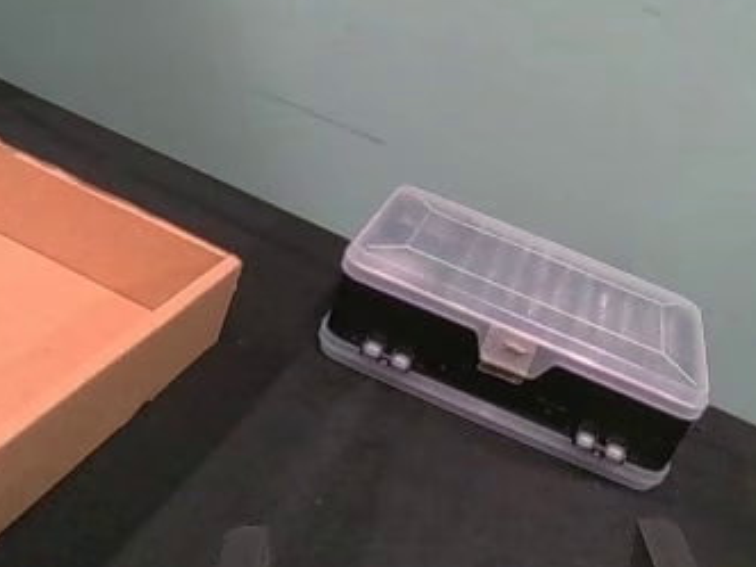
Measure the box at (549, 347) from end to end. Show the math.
True span ≈ 15.1 cm
Edges: (342, 260), (703, 412)
Span in pixels = sqrt((703 - 342)^2 + (412 - 260)^2) = 392 px
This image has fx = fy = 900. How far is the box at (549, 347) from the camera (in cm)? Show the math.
Distance = focal length * true span / span in pixels = 900 * 15.1 / 392 = 34.7 cm
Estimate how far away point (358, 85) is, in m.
0.72
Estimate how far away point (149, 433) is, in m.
0.31
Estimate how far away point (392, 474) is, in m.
0.33
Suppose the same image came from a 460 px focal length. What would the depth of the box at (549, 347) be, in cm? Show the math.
Distance = focal length * true span / span in pixels = 460 * 15.1 / 392 = 17.7 cm
